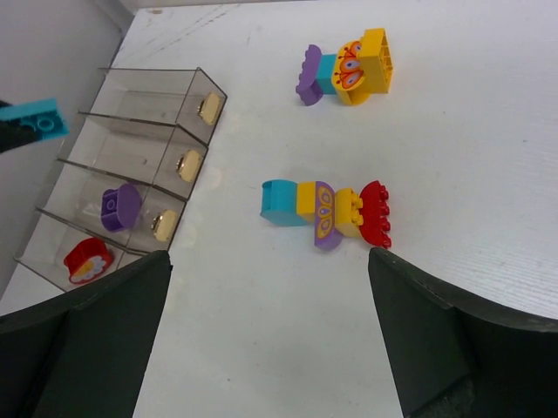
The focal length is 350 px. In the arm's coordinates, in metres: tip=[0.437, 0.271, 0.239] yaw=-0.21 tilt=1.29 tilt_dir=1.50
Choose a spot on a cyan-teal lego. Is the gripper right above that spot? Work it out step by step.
Cyan-teal lego: pixel (280, 192)
Spot straight below the gripper: (367, 306)
Error right in the image ≈ -0.060 m
Error up in the image ≈ 0.103 m
Image right, in the arm's axes = (cos(yaw), sin(yaw)) = (cos(-0.21), sin(-0.21)) = (0.978, -0.208)
Image up, in the arm's axes = (-sin(yaw), cos(yaw)) = (0.208, 0.978)
Move = error right * image right + error up * image up = -0.060 * (0.978, -0.208) + 0.103 * (0.208, 0.978) = (-0.037, 0.113) m
Target = tip + move = (0.437, 0.271) + (-0.037, 0.113) = (0.400, 0.384) m
Length of the move = sqrt((-0.037)^2 + 0.113^2) = 0.119 m
Lined up (within 0.02 m)? 0.119 >= 0.02, so no
